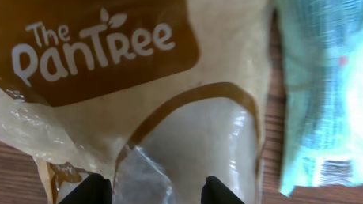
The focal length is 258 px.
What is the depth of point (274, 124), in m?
0.132
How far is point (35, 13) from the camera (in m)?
0.114
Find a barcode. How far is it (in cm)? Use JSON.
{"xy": [331, 169], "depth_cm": 14.1}
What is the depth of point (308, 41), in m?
0.114
